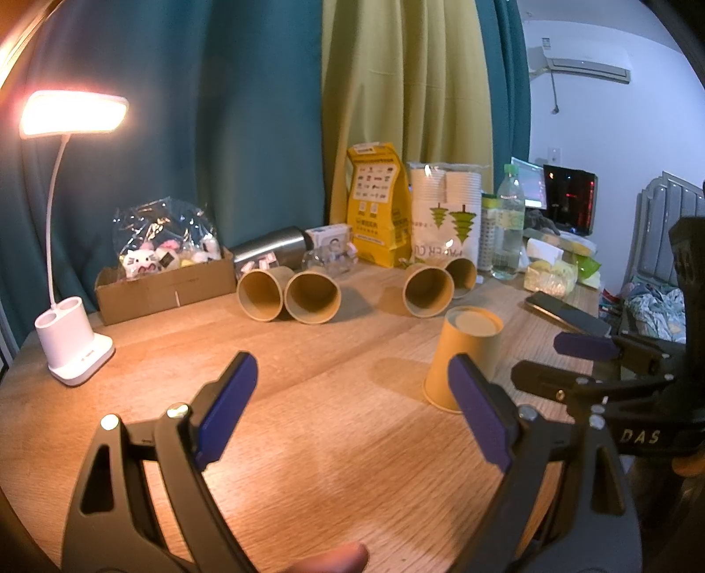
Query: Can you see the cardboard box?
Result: Yes
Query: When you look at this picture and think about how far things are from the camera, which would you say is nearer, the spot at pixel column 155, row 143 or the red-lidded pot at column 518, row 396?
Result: No red-lidded pot visible
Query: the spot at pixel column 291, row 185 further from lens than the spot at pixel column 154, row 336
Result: Yes
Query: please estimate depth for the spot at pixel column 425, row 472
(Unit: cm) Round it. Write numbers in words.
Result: Sixteen centimetres
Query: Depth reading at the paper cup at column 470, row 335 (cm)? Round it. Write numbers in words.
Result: Nineteen centimetres
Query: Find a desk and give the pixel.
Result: column 309, row 423
